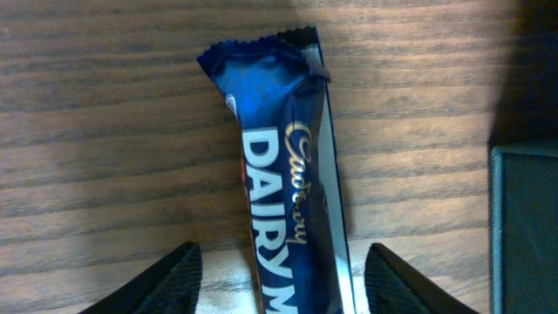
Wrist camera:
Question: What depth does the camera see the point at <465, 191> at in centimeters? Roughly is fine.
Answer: 11

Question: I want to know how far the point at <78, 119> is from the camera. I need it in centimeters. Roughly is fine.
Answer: 9

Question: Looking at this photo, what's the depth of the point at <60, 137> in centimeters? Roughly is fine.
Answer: 9

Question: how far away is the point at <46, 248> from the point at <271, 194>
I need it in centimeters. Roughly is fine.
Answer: 8

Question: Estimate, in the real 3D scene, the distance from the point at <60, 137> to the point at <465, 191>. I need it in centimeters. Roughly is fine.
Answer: 15

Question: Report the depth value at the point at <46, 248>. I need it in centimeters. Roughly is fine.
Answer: 9

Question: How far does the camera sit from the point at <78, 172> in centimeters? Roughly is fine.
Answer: 9

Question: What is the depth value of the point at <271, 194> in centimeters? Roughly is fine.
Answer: 7

